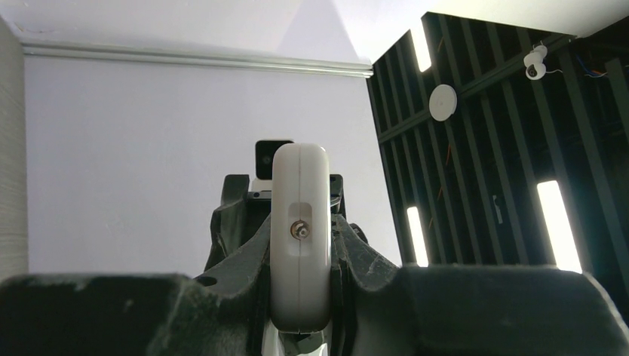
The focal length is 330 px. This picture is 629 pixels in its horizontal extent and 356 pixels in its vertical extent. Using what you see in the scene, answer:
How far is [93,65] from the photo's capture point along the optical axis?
2.580 feet

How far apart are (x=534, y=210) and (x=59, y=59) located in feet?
7.470

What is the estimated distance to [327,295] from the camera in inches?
3.31

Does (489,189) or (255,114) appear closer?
(255,114)

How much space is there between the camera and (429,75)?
2.453 metres

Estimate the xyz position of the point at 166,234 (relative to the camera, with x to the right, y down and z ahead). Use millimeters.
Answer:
(-354, 136, 773)

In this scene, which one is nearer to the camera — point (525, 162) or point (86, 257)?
point (86, 257)

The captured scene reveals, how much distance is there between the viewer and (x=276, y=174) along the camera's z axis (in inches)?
3.58

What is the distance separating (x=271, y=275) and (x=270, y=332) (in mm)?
26

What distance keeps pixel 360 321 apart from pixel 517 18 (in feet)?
4.061

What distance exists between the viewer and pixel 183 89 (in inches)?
34.07

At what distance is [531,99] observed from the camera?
1.917m

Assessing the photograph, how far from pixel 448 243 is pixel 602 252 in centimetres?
90.5

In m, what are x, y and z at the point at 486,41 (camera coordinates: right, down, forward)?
(1.122, -0.890, 2.115)

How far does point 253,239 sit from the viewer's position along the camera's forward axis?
10.8 centimetres

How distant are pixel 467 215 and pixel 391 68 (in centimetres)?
140.5

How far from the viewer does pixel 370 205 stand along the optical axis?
102.3cm

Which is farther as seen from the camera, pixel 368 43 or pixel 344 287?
pixel 368 43

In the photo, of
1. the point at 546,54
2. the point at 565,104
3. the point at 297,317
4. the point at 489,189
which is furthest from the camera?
the point at 489,189

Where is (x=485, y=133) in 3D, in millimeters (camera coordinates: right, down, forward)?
(1151, -297, 2186)

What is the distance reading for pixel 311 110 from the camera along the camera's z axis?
1.013 meters

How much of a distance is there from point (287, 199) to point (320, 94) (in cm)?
99.1

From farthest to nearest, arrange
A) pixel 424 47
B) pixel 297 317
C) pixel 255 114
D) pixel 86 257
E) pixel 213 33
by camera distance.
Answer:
pixel 424 47
pixel 255 114
pixel 213 33
pixel 86 257
pixel 297 317
